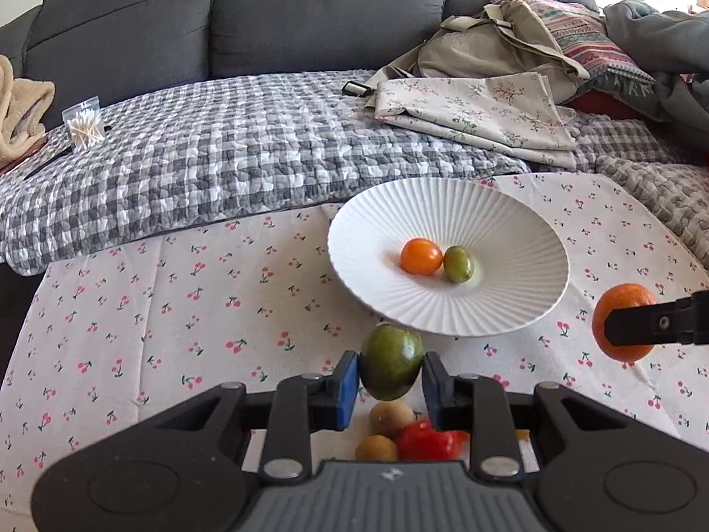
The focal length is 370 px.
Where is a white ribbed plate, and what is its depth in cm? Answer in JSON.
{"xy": [521, 276], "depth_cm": 32.1}
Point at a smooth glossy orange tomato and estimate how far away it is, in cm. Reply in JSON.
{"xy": [422, 256], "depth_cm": 32.5}
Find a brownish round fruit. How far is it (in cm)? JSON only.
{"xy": [375, 448], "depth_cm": 20.2}
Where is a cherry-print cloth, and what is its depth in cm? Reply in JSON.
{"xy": [127, 330], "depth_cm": 27.3}
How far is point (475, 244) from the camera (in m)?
0.37
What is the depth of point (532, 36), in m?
0.61
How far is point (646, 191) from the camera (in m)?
0.44
